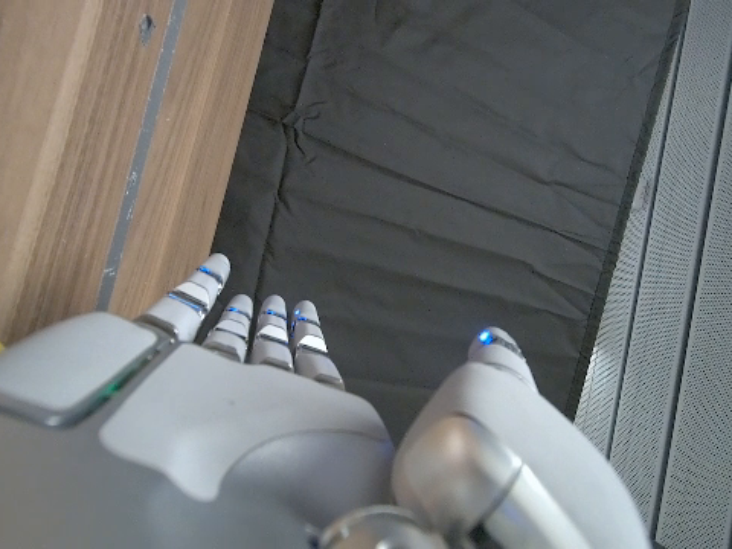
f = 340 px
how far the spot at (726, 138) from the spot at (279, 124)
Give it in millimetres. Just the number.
1697
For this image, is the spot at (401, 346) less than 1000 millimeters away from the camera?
Yep
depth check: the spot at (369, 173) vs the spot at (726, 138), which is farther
spot at (726, 138)
